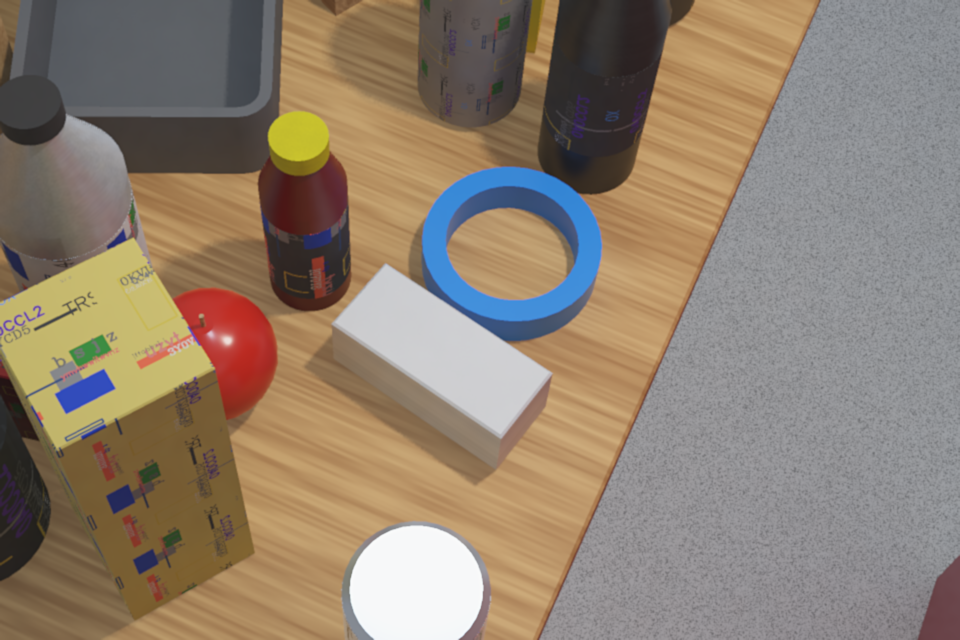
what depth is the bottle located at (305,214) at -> 0.799 metres.
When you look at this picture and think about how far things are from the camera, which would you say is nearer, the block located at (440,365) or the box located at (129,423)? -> Should be the box.
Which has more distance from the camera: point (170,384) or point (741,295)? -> point (741,295)
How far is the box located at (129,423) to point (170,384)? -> Around 0.023 metres, point to point.
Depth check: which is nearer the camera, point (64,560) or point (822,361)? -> Point (64,560) is nearer the lens.
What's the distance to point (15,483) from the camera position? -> Around 0.744 metres.
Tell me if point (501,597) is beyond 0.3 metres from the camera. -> yes
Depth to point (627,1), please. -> 0.793 metres, roughly.
